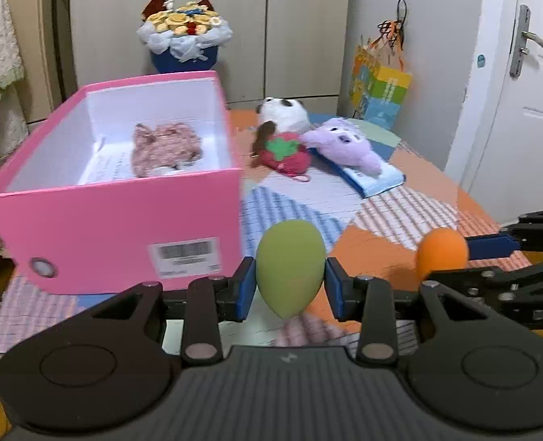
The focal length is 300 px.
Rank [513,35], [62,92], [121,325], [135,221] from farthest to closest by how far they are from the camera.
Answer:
[62,92] → [513,35] → [135,221] → [121,325]

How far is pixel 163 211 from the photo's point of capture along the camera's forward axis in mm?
177

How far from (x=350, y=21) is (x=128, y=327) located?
131.0 cm

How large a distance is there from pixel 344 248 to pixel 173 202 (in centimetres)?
17.5

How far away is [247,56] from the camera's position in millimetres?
972

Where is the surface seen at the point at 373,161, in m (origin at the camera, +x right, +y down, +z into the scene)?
(0.124, -0.071, 0.349)

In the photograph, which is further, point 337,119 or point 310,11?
point 310,11

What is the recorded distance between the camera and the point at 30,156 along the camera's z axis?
0.702 feet

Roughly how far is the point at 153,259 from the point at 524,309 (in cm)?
22.6

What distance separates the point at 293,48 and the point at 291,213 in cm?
93.6

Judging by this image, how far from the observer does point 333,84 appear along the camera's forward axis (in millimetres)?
1157

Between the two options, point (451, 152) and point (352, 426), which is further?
point (451, 152)

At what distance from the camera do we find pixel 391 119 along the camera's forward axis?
82.5cm

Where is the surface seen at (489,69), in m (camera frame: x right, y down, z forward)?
(0.556, -0.373, 0.544)

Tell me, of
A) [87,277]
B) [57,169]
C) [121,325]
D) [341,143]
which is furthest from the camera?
[341,143]

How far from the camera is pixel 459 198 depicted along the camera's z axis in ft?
1.195

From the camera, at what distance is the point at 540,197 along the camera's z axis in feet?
3.027

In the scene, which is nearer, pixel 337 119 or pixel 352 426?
pixel 352 426

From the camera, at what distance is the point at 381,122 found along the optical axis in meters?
0.835

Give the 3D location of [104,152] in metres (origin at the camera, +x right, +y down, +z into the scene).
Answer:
(-0.257, -0.099, 0.403)

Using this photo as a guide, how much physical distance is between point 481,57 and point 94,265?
84.1 centimetres

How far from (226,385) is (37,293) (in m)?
0.264

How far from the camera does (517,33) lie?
47.0 centimetres
